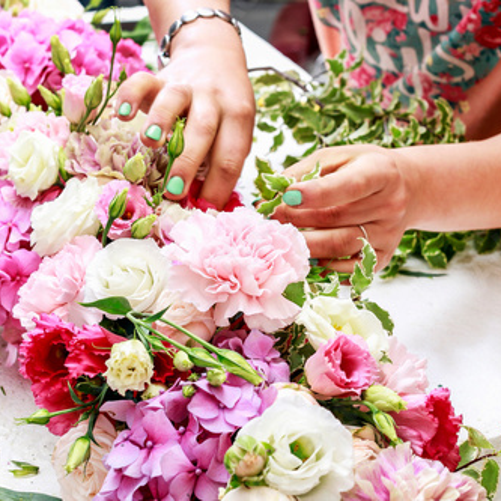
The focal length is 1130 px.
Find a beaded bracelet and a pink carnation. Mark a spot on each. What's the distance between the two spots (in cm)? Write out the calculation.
Beaded bracelet: pixel (191, 20), depth: about 90.7 cm
Pink carnation: pixel (409, 479), depth: about 60.7 cm
Difference across the image: about 33.6 cm
Depth difference = 90.7 - 60.7 = 30.0 cm
Straight-line distance = sqrt(difference across the image^2 + depth difference^2) = sqrt(33.6^2 + 30.0^2) = 45.0 cm
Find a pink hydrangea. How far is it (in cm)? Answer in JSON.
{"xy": [35, 50], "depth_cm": 87.8}
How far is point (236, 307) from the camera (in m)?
0.650
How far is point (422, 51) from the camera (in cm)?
107.2
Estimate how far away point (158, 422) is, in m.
0.620
